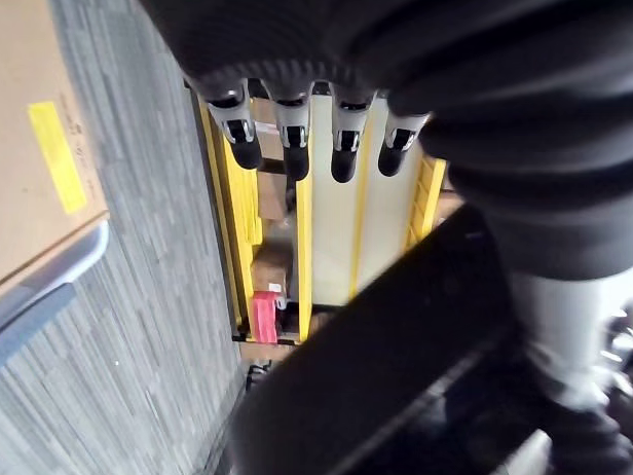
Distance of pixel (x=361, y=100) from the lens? Close to 0.168 metres.
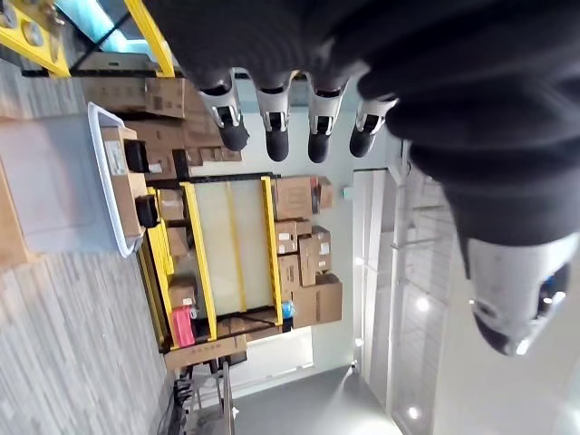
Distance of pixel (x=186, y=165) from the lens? Close to 2.406 metres.
